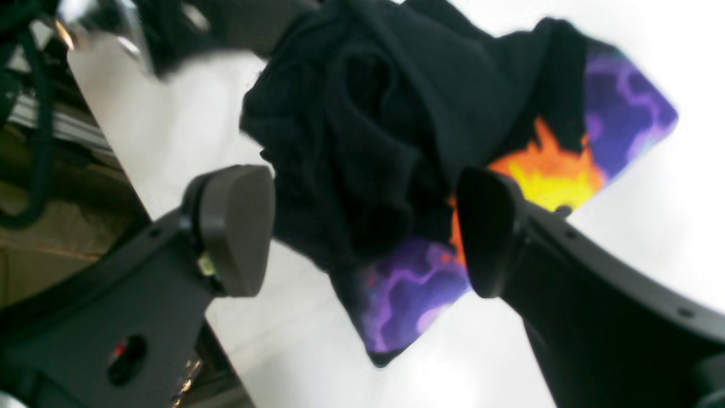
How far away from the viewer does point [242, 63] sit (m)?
Around 0.333 meters

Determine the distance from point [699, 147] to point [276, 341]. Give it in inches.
Around 12.0 inches

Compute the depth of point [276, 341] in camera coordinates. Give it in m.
Around 0.251 meters

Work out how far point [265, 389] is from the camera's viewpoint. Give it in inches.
Around 9.7 inches

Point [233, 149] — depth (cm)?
Around 30.8 centimeters

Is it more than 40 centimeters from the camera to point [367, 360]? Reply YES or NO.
NO

